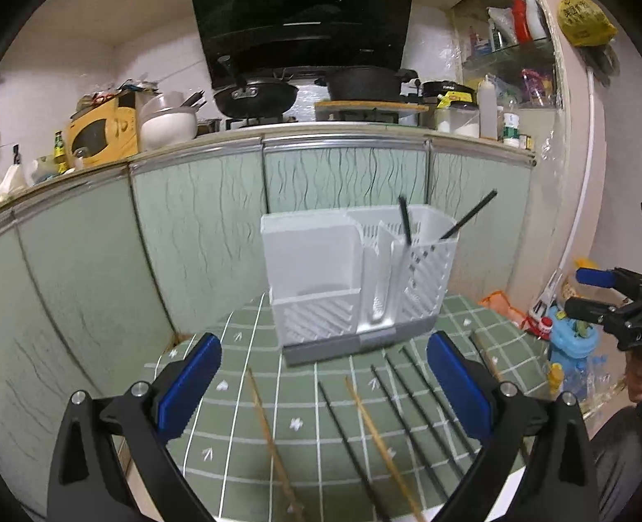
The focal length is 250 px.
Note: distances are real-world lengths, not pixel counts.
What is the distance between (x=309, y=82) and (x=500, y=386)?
4.243 feet

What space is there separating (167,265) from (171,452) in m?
0.680

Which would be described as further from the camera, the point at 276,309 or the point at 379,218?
the point at 379,218

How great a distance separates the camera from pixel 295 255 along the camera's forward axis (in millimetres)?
278

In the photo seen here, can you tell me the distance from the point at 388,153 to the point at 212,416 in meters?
0.675

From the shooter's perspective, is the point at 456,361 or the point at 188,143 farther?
the point at 188,143

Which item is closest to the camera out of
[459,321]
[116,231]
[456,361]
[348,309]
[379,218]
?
[456,361]

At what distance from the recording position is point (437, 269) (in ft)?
0.994

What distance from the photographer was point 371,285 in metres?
0.297

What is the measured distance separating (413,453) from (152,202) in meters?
0.850

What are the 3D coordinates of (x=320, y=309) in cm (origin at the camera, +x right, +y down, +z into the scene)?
(0.0, 5.7, 29.1)

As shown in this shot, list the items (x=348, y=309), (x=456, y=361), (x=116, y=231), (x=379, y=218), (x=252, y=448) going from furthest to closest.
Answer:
1. (x=116, y=231)
2. (x=379, y=218)
3. (x=348, y=309)
4. (x=252, y=448)
5. (x=456, y=361)

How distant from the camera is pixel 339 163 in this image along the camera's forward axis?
628 millimetres

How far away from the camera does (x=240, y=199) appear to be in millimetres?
658

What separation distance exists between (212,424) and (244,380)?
7.6 centimetres

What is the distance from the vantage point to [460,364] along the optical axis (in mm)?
79

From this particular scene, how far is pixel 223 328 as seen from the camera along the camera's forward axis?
385 millimetres

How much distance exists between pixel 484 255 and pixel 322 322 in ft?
2.339

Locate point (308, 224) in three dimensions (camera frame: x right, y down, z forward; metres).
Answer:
(-0.014, -0.040, 0.278)

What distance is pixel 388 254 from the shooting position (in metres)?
0.280

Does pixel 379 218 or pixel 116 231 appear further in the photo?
pixel 116 231

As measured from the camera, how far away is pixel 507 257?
0.748 m

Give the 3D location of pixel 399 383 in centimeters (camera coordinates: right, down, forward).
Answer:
(10.0, 15.5, 28.5)
